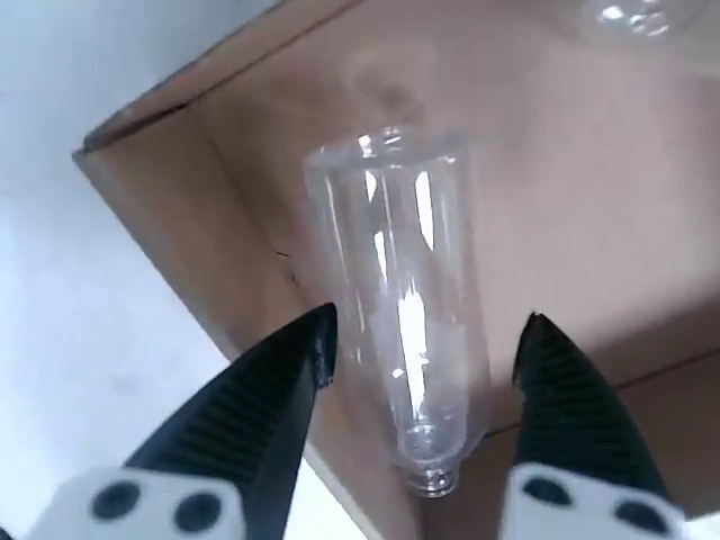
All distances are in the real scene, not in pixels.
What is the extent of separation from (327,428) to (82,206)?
106mm

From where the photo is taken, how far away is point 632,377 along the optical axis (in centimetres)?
19.4

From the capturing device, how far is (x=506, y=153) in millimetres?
156

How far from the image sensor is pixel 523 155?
6.16 inches

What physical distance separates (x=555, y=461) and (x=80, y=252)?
0.528 ft

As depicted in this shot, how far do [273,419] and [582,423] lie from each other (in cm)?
5.7

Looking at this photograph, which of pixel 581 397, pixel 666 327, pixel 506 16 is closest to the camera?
pixel 581 397

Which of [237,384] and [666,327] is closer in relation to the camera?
[237,384]

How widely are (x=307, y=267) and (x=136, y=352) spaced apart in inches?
2.93

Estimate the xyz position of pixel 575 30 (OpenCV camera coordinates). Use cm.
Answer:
(5.6, -6.6, 14.1)

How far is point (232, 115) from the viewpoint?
0.152 meters

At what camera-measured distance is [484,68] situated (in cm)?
14.5

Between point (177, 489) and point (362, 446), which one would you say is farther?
point (362, 446)

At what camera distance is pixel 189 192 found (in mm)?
133

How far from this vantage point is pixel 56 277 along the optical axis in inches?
6.97

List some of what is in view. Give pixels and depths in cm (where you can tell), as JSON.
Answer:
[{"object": "box", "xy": [181, 215], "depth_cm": 12.6}, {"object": "clear topless bottle", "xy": [405, 305]}]

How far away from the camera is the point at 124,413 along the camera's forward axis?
203mm

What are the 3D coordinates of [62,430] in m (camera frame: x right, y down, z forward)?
(-0.125, 0.065, 0.207)
